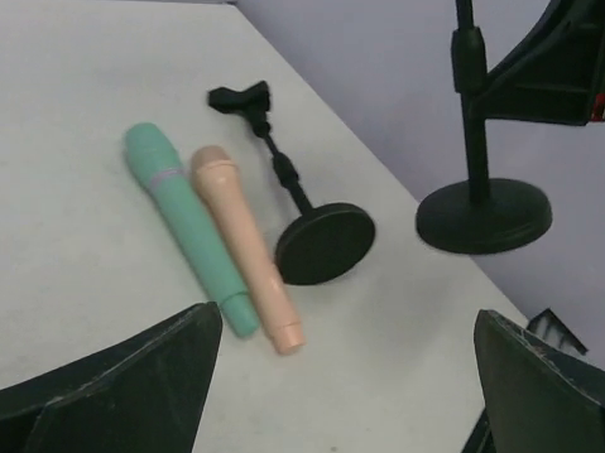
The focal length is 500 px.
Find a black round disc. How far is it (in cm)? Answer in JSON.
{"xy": [513, 217], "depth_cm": 37.0}
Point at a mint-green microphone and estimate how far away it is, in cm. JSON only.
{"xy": [152, 157], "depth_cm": 47.1}
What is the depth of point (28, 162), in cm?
43.5
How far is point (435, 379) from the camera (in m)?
0.57
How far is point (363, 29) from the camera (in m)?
0.76
